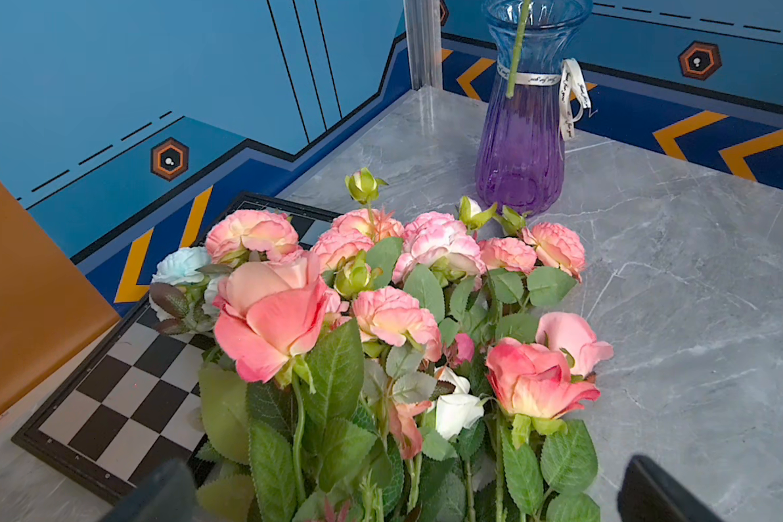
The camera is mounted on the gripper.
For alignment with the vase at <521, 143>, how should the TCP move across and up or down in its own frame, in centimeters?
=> 12.2 to the right / 5.0 down
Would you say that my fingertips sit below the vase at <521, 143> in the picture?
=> yes
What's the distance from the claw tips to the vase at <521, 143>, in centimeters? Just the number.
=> 42.8
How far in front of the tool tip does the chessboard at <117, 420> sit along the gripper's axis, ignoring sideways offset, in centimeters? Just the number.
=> 20.3
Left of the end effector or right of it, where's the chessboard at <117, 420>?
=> left
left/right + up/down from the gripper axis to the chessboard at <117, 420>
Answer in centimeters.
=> 24.6 to the left / 21.4 down
